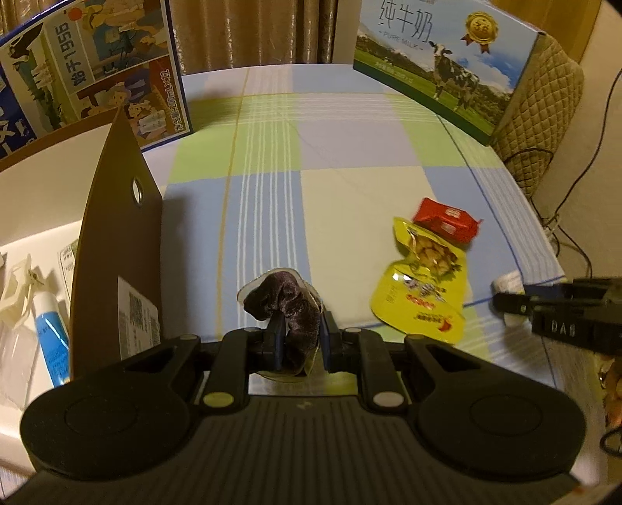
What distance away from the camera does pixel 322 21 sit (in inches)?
39.07

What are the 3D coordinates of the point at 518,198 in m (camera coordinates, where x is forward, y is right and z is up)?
(0.303, 0.281, 0.062)

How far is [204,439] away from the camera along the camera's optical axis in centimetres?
4.7

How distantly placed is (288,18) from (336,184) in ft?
3.751

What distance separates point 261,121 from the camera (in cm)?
34.7

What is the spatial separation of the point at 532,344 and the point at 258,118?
412 millimetres

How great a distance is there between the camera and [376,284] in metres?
0.236

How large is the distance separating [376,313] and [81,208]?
0.307 meters

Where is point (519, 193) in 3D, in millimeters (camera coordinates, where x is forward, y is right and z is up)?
(308, 290, 70)

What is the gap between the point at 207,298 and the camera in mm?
222

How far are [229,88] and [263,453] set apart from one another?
0.464 metres

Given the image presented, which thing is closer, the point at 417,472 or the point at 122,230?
the point at 417,472

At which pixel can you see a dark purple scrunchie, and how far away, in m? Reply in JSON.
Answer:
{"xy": [280, 303], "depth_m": 0.146}

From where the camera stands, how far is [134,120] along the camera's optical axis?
26.8 centimetres

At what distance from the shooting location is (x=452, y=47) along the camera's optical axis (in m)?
0.292

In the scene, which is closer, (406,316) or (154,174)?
(406,316)

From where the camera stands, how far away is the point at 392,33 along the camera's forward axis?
345 mm

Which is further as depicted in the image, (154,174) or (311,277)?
(154,174)
